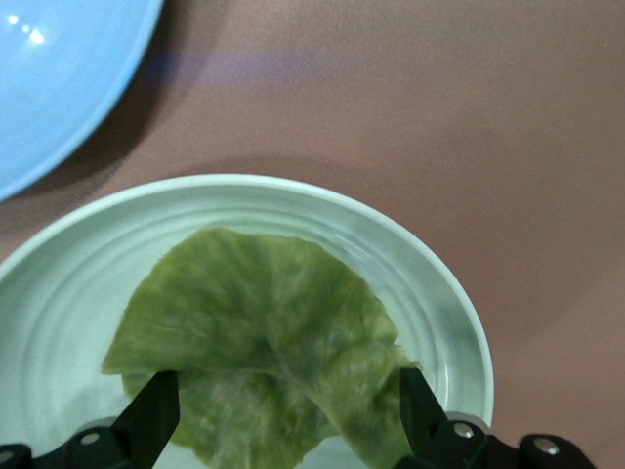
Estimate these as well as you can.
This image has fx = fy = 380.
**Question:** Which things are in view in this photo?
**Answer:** A green leaf on a pale mint plate, part of a blue dish, a brownish surface and two black gripper fingers are in view.

**Question:** What lateral offset separates the blue plate at column 59, row 68 from the gripper's fingertips (metres)? Digits only. Positive means right.
**Answer:** -0.066

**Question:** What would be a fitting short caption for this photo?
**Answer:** Leaf on a plate

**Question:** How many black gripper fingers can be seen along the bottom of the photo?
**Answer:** There are two black gripper fingers.

